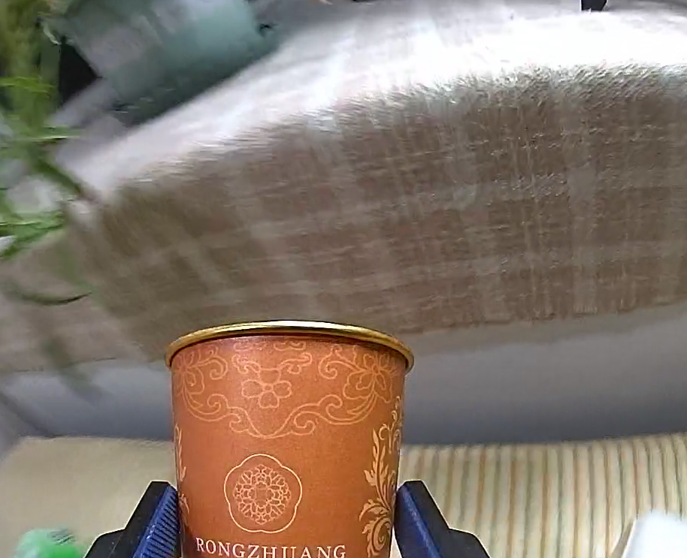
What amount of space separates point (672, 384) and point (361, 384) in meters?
0.257

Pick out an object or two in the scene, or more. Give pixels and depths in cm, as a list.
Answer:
- striped bed [673, 473]: 19.6 cm
- orange paper cup [288, 512]: 8.7 cm

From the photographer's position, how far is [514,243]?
0.652 feet

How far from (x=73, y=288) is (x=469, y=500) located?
280 millimetres

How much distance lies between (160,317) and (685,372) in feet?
1.116

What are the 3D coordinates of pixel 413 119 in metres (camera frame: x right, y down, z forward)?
(0.028, -0.061, 0.169)

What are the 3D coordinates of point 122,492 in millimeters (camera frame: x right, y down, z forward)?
(-172, 163, 304)

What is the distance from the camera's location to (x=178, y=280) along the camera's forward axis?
10.01 inches

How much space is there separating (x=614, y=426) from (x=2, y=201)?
399mm

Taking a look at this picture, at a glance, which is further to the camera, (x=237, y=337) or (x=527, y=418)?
(x=527, y=418)

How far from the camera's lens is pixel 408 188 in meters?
0.190

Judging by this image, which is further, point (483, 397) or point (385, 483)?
point (483, 397)

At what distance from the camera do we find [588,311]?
217 mm

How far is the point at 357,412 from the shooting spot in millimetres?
97

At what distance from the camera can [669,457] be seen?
204 mm

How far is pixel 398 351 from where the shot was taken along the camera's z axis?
0.110 m

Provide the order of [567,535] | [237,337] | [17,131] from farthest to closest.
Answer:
1. [567,535]
2. [17,131]
3. [237,337]

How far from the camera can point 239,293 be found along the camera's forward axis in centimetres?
25.3
